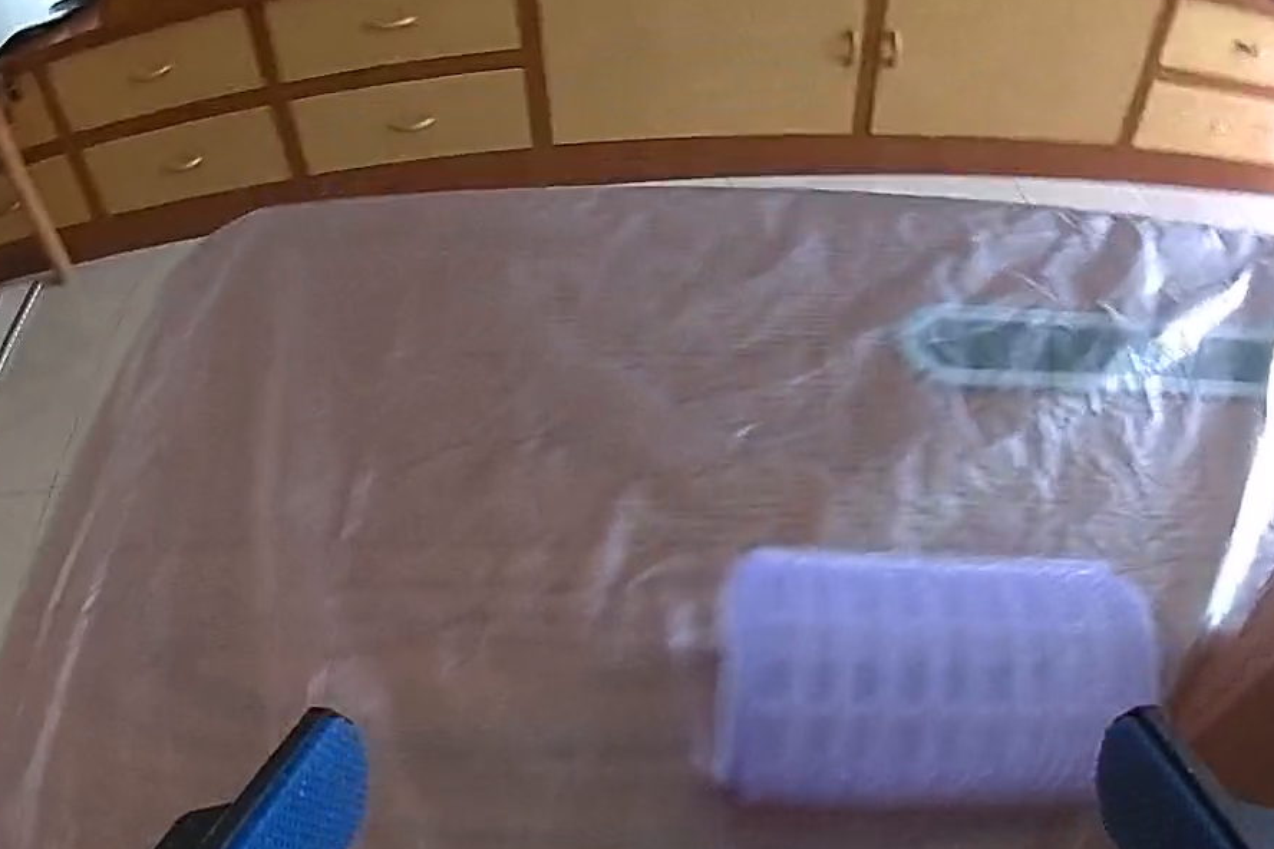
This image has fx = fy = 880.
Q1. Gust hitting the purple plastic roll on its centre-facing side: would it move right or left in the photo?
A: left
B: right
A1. B

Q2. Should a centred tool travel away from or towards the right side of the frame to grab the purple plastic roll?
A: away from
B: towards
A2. B

